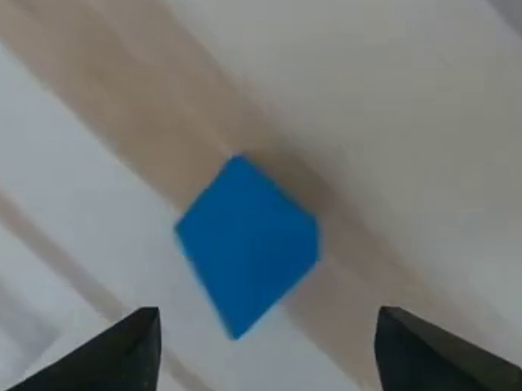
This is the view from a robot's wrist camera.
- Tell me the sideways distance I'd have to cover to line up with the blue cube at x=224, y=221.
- Left 0.011 meters
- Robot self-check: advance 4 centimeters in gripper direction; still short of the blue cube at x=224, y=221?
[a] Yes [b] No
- b
